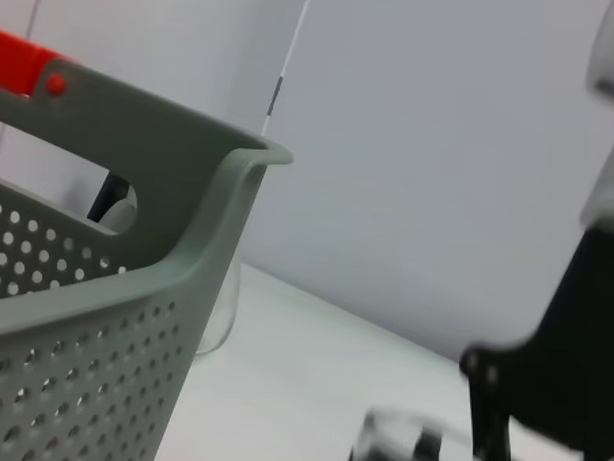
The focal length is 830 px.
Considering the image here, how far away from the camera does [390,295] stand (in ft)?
2.822

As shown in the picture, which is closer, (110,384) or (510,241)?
(110,384)

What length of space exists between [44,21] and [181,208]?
26.7cm

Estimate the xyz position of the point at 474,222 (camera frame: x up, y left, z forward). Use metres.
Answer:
(0.008, -0.166, 0.829)

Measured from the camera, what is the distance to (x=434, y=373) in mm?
754

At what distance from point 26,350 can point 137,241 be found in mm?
158

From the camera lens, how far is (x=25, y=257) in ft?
1.193

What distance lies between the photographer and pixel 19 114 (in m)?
0.361

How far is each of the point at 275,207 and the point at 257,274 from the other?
0.243 ft

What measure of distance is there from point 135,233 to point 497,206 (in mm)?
543

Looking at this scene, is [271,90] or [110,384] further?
[271,90]

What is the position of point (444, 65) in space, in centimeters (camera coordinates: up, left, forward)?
(16.1, -13.4, 82.1)

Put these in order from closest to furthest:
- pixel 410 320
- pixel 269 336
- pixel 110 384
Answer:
pixel 110 384, pixel 269 336, pixel 410 320

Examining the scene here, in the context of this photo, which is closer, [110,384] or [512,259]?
[110,384]

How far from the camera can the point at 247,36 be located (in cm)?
80.1

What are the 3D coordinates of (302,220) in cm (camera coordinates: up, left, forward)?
(1.0, 0.5, 87.7)

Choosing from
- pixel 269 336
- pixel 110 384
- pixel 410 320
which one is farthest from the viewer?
pixel 410 320

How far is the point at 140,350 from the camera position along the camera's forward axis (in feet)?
0.821

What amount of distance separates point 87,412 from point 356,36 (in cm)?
66.8

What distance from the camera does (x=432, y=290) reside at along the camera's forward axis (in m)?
0.848

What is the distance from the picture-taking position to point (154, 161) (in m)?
0.339

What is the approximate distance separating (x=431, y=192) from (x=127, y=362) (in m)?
0.625

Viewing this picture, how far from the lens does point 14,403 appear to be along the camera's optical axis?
19.2cm
